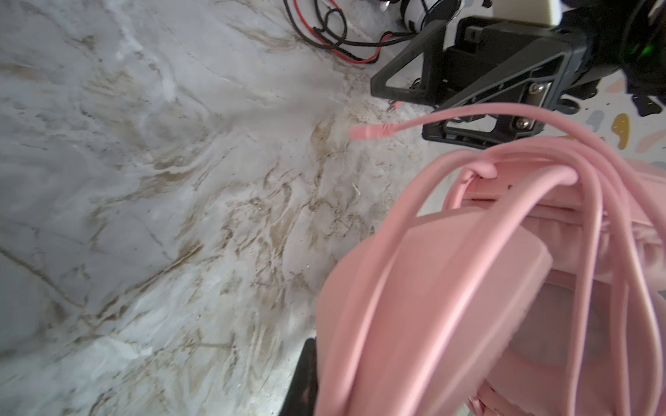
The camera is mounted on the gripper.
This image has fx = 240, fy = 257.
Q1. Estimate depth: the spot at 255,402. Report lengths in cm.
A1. 19.3 cm.

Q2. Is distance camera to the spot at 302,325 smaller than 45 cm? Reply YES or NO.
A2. YES

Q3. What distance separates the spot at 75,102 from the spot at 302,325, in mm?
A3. My estimate is 252 mm.

